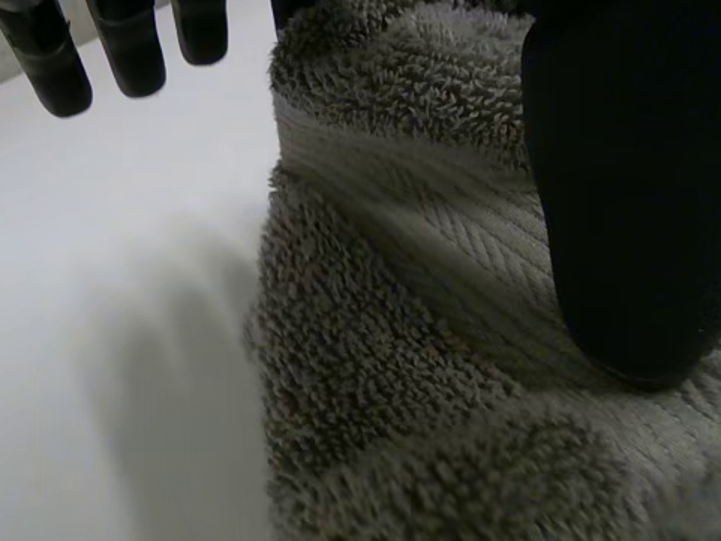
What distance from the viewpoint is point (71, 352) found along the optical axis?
30.4 cm

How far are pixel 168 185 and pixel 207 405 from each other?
0.175 m

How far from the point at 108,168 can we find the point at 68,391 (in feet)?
0.610

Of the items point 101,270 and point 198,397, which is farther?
point 101,270

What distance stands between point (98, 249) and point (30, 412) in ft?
0.368

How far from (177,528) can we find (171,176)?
0.239 m

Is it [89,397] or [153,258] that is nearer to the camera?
[89,397]

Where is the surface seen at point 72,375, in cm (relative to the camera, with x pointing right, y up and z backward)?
(-14.9, -5.5, -29.5)

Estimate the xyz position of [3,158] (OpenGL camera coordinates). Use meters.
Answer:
(-0.282, 0.089, -0.442)

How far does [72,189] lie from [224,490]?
0.852 ft

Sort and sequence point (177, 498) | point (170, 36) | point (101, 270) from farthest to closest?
1. point (170, 36)
2. point (101, 270)
3. point (177, 498)

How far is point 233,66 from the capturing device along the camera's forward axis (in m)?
0.482

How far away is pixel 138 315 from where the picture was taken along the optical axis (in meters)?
0.317

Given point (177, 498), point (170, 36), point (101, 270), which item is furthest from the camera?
point (170, 36)

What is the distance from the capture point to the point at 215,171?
39.2 cm

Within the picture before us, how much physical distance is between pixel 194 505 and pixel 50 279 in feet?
0.591

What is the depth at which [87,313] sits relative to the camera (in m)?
0.322

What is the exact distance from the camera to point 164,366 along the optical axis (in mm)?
294

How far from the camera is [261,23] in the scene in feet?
1.744

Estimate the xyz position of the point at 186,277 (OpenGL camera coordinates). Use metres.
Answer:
(-0.100, -0.004, -0.332)

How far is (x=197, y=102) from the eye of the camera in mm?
452

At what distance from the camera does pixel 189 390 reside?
283 mm
